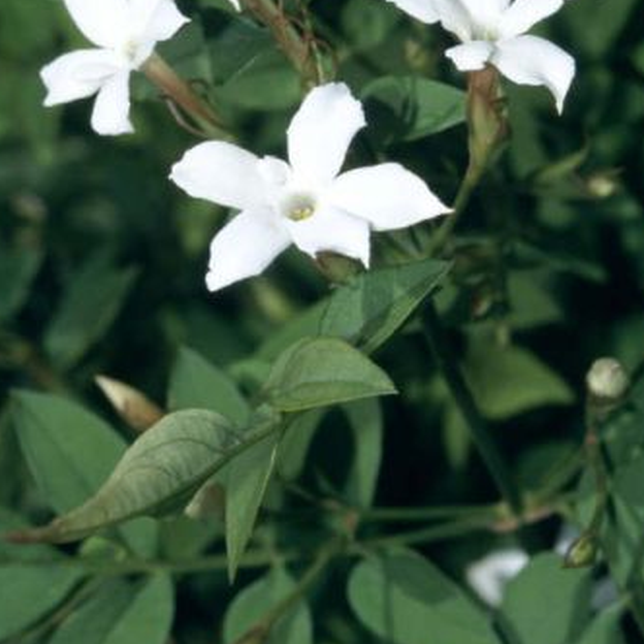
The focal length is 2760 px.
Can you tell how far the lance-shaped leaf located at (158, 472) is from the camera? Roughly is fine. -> around 32 centimeters
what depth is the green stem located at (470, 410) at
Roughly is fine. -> around 37 centimeters
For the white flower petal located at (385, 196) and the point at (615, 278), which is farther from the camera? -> the point at (615, 278)
